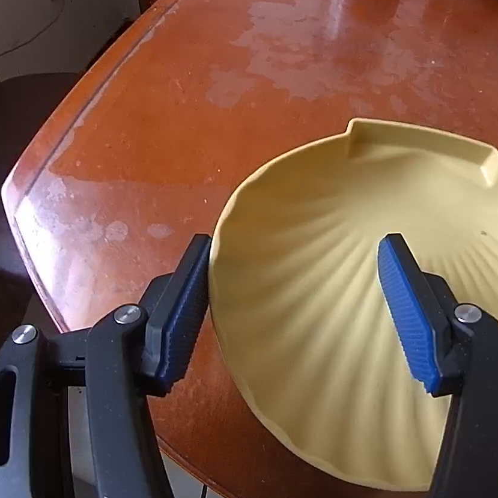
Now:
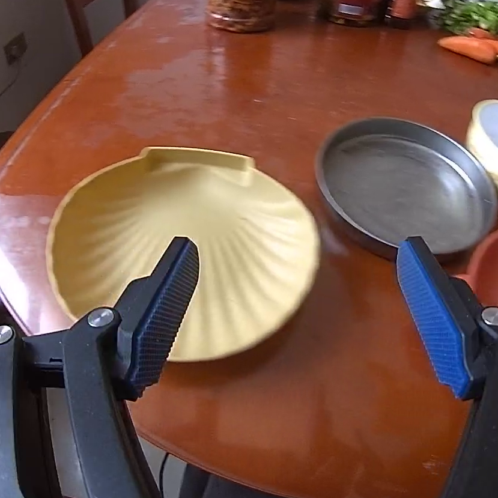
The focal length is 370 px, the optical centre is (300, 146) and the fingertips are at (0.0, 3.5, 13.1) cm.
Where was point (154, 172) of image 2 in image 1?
[358, 158]
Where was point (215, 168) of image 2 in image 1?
[445, 158]
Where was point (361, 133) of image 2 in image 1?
out of view
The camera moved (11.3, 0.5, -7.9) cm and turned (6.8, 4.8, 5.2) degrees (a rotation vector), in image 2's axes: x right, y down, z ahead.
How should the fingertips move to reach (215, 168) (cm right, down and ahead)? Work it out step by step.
Match in image 1: (445, 158)
Lens distortion: small
Corrected for the turn = (445, 158) rotated by (-6.8, -4.8, -5.2) degrees = (414, 190)
Parallax in x = 414 − 215 = 199 px
Pixels from centre = 414 − 300 = 114 px
Depth = (focal length × move right − pixels from centre × move ahead) / parallax = (370 × 11.3 − 114 × (-7.9)) / 199 = (4181 − (-900.6)) / 199 = 5081.6 / 199 = 25.5 cm
Right of the camera = (x − centre x) × depth / focal length = (215 − 300) × 25.5 / 370 = -5.9 cm
Down from the camera = (y − centre y) × depth / focal length = (168 − 146) × 25.5 / 370 = 1.5 cm
From the fingertips = (right, down, depth) − fingertips = (-5.9, 1.5, 25.5) − (0.0, 3.5, 13.1) = (-5.9, -2.0, 12.4) cm
Is that point where the fingertips would close? no
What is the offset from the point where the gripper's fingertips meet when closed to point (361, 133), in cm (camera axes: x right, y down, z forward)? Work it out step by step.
Match in image 1: out of view, so can't triangulate
Estimated depth ≈ 31.0 cm
Right of the camera = (x − centre x) × depth / focal length = (361 − 300) × 31.0 / 370 = 5.1 cm
Down from the camera = (y − centre y) × depth / focal length = (133 − 146) × 31.0 / 370 = -1.1 cm
From the fingertips = (right, down, depth) − fingertips = (5.1, -1.1, 31.0) − (0.0, 3.5, 13.1) = (5.1, -4.6, 17.9) cm
Is that point where the fingertips would close? no
